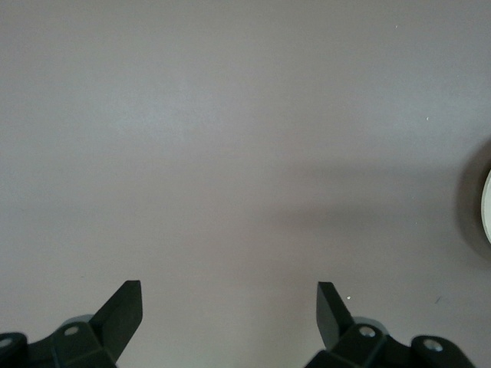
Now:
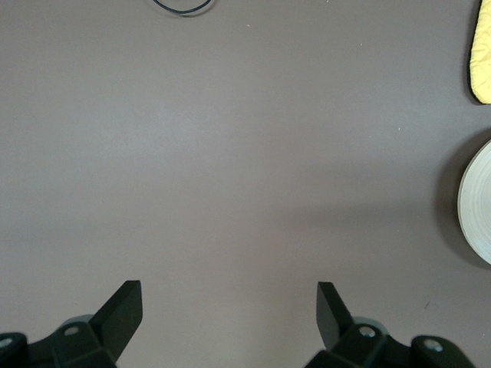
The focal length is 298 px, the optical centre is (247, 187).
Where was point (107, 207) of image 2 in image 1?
[111, 187]
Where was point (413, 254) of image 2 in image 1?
[431, 251]
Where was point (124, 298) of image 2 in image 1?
on the gripper
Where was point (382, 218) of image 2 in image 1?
[401, 212]
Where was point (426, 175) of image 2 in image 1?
[450, 170]
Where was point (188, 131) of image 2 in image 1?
[202, 110]
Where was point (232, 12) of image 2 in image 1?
out of view
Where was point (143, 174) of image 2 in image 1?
[152, 153]
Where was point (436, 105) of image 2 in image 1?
[468, 95]
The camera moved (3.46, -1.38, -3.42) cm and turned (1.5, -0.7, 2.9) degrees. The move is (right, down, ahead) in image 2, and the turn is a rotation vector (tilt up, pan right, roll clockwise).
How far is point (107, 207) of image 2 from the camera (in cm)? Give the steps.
Match in image 1: (111, 187)
Lens distortion: small
Without the rotation = (111, 187) rotated by (-1.5, 0.7, -2.9) degrees = (116, 202)
Shift in x = 116 - 107 = 9 px, too small to triangulate
Estimated depth ≈ 62.7 cm
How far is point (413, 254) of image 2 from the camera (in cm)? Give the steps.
Match in image 1: (431, 251)
Lens distortion: small
Without the rotation = (431, 251) rotated by (-1.5, 0.7, -2.9) degrees = (440, 250)
Shift in x = 440 - 413 = 27 px
Pixels from centre = 440 - 247 = 193 px
Depth = (focal length * move right - pixels from centre * move ahead) / shift = (298 * 3.46 - 193 * (-3.42)) / 27 = (1031.08 - (-660.06)) / 27 = 1691.14 / 27 = 62.6 cm
